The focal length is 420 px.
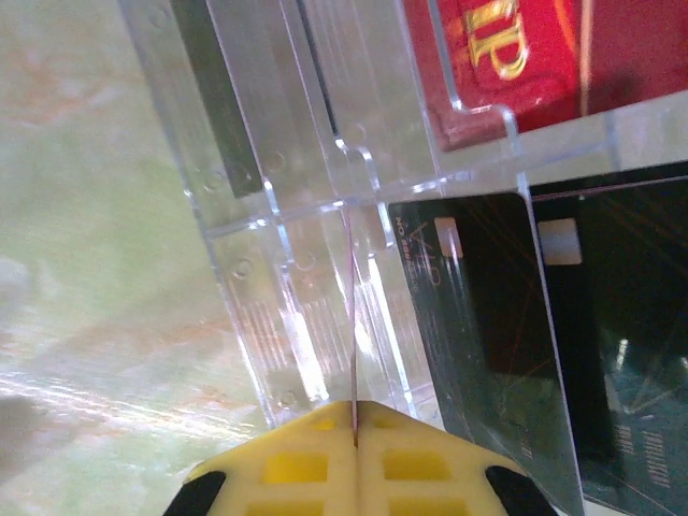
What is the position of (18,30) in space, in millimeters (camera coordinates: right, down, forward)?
(-115, -80, 146)

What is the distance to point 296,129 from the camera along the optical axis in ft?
0.556

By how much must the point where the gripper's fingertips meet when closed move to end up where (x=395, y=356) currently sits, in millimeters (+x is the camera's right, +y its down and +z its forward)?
(20, 9, 101)

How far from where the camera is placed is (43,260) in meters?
0.159

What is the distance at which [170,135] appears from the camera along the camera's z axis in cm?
16.1

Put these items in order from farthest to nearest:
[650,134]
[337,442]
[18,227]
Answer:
1. [650,134]
2. [18,227]
3. [337,442]

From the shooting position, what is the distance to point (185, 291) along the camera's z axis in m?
0.171

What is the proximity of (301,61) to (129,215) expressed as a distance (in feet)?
0.298

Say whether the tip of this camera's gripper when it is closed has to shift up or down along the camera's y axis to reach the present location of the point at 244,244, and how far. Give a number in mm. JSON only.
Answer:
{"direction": "up", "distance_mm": 42}

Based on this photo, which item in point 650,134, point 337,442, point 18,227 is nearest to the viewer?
point 337,442

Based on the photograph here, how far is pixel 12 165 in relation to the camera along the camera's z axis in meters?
0.152

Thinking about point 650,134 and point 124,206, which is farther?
point 650,134

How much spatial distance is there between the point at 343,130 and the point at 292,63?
0.032 meters

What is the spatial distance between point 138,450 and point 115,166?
0.119 metres

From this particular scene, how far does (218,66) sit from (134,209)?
6.4 centimetres

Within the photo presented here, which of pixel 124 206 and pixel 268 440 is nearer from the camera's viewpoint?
pixel 268 440

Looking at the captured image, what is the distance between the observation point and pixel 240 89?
16.3 cm

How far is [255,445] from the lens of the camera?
7.1 cm

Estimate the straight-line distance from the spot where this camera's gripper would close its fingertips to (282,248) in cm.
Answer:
9.7

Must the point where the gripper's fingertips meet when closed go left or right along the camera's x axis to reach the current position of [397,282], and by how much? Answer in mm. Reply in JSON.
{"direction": "right", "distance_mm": 21}

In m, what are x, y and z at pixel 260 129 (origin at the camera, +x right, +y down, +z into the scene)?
(-0.034, -0.052, 0.167)

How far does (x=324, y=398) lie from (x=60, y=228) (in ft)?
0.420

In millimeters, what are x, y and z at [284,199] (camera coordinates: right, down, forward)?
(-26, -24, 173)

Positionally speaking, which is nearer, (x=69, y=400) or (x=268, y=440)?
(x=268, y=440)

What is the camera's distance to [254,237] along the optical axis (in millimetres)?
173

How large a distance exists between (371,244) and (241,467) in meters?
0.128

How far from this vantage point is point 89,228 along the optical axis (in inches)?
6.30
